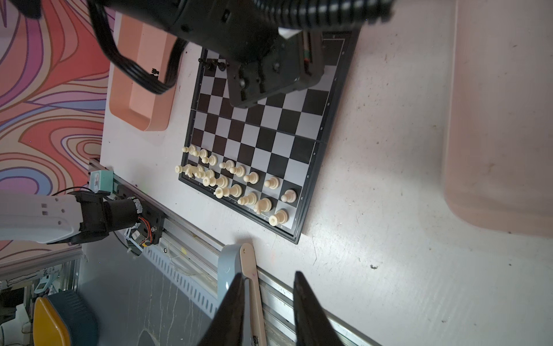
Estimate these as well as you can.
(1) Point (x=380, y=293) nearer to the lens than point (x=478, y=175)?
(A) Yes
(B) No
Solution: B
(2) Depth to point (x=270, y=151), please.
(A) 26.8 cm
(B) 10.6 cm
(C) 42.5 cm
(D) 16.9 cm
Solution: A
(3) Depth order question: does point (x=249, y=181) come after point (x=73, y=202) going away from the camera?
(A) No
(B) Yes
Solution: A
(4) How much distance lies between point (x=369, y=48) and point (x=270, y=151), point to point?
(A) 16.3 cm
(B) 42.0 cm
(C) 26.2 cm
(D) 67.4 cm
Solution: A
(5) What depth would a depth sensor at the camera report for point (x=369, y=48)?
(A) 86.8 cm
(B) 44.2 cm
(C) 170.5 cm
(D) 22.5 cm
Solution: D
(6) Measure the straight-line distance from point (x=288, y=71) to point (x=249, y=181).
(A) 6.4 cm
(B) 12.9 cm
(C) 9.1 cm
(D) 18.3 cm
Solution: D
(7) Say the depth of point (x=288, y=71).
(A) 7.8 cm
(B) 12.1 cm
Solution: B
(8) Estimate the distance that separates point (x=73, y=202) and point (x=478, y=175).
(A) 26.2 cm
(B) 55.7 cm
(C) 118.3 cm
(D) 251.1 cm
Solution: B
